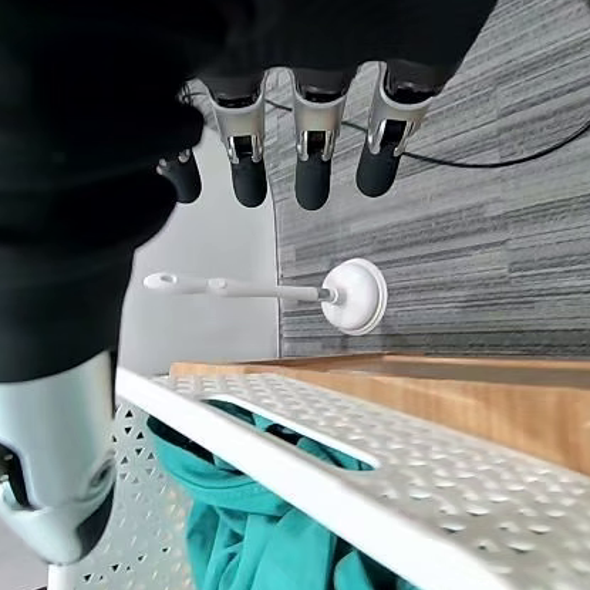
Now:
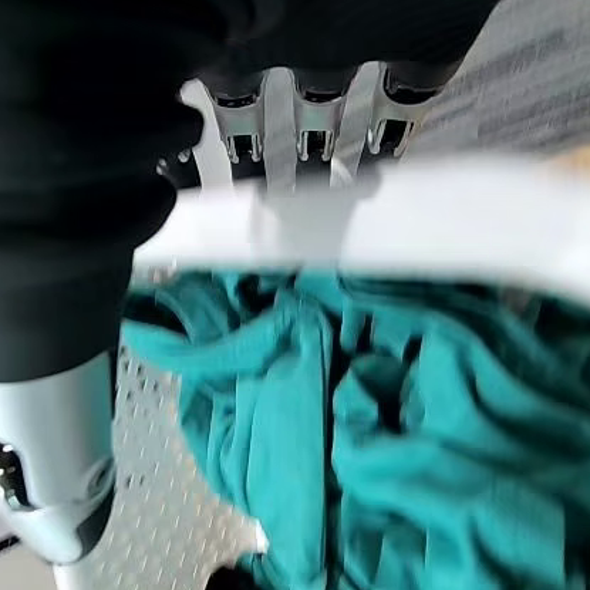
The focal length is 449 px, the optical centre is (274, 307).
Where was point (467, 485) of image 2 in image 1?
out of view
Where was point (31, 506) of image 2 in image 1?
on the gripper
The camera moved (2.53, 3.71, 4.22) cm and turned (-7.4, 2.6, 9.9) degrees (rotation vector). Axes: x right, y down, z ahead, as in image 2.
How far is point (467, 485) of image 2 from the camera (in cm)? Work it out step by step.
Same point in image 1: out of view, so can't triangulate
Estimated depth ≈ 14.3 cm
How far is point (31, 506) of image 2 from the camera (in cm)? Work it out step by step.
Same point in image 1: it moves with the camera, so can't triangulate
Estimated depth ≈ 7.4 cm
